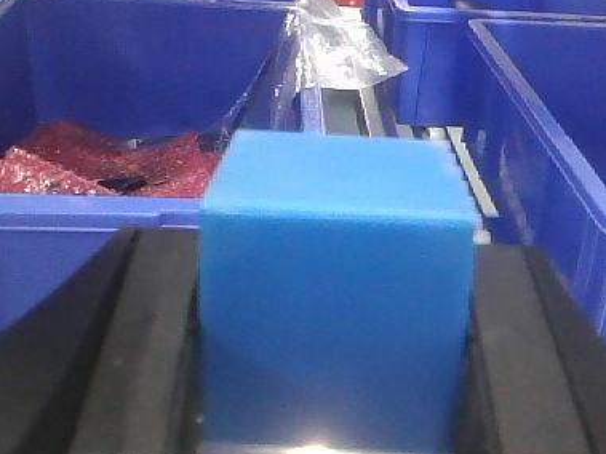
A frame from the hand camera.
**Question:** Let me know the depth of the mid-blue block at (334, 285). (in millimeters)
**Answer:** 95 mm

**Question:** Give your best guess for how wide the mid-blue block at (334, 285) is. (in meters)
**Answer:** 0.033 m

